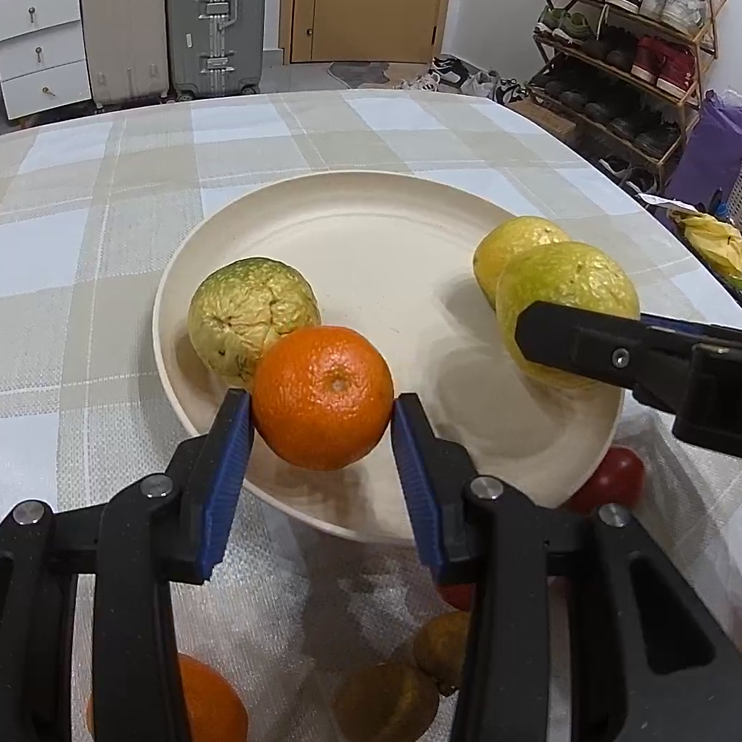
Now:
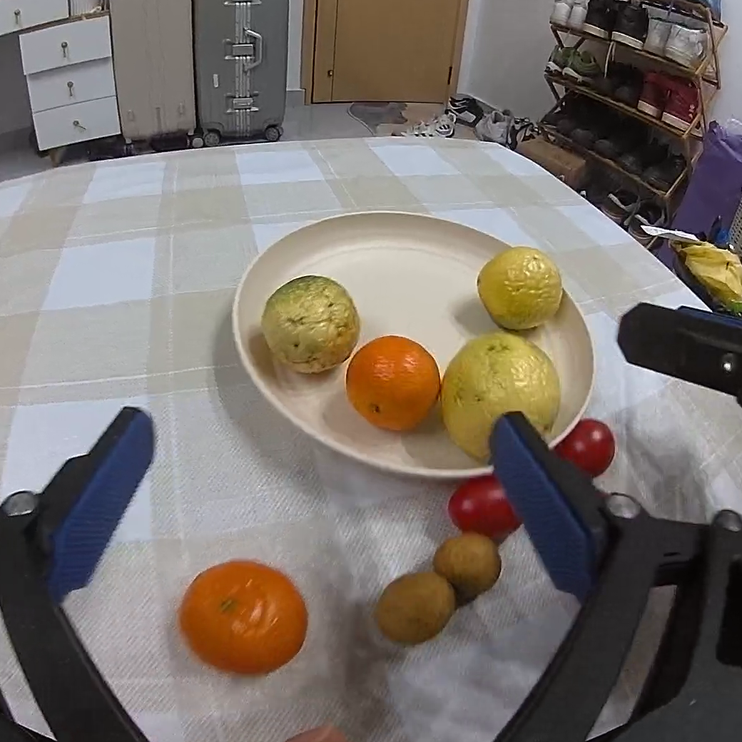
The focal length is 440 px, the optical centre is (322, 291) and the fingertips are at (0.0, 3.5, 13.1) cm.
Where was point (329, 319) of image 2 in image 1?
[268, 322]
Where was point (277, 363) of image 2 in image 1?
[211, 372]
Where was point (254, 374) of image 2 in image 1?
[171, 389]
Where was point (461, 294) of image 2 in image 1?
[451, 273]
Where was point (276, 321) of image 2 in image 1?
[200, 318]
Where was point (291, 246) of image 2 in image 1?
[240, 214]
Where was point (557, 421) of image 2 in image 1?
[563, 442]
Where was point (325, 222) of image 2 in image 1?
[286, 184]
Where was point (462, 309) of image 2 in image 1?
[453, 293]
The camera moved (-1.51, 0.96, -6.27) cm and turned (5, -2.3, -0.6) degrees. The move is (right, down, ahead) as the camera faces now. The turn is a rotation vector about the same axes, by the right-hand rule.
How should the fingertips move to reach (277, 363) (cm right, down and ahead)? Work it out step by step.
In image 1: (211, 372)
Lens distortion: small
Corrected for the turn = (211, 372) rotated by (-5, 2.3, 0.6) degrees = (227, 410)
Disparity in x = 227 - 277 = -50 px
Pixels from centre = 227 - 322 = -95 px
Depth = (focal length × move right - pixels from centre × move ahead) / disparity = (440 × (-1.51) - (-95) × (-6.27)) / (-50) = (-664.4 - 595.65) / (-50) = -1260.05 / (-50) = 25.2 cm
Right of the camera = (x - centre x) × depth / focal length = (277 - 322) × 25.2 / 440 = -2.6 cm
Down from the camera = (y - centre y) × depth / focal length = (363 - 291) × 25.2 / 440 = 4.1 cm
From the fingertips = (right, down, depth) - fingertips = (-2.6, 4.1, 25.2) - (0.0, 3.5, 13.1) = (-2.6, 0.6, 12.1) cm
If I closed now, would that point be between the fingertips? no
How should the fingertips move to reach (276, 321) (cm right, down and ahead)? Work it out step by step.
In image 1: (200, 318)
Lens distortion: small
Corrected for the turn = (200, 318) rotated by (-5, 2.3, 0.6) degrees = (217, 355)
Disparity in x = 217 - 276 = -59 px
Pixels from centre = 217 - 322 = -105 px
Depth = (focal length × move right - pixels from centre × move ahead) / disparity = (440 × (-1.51) - (-105) × (-6.27)) / (-59) = (-664.4 - 658.35) / (-59) = -1322.75 / (-59) = 22.4 cm
Right of the camera = (x - centre x) × depth / focal length = (276 - 322) × 22.4 / 440 = -2.3 cm
Down from the camera = (y - centre y) × depth / focal length = (321 - 291) × 22.4 / 440 = 1.5 cm
From the fingertips = (right, down, depth) - fingertips = (-2.3, 1.5, 22.4) - (0.0, 3.5, 13.1) = (-2.3, -2.0, 9.3) cm
If I closed now, would that point be between the fingertips? no
